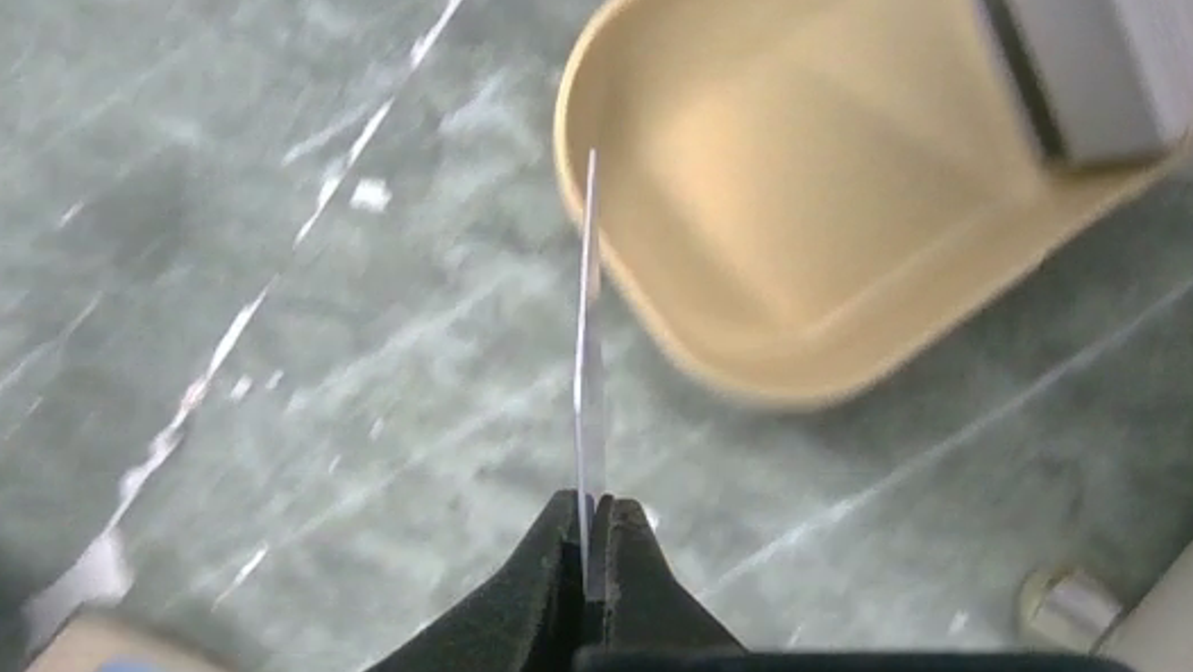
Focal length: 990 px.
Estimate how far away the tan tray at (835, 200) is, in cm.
25.8
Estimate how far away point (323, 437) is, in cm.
25.9
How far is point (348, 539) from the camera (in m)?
0.265
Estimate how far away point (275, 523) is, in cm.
26.2
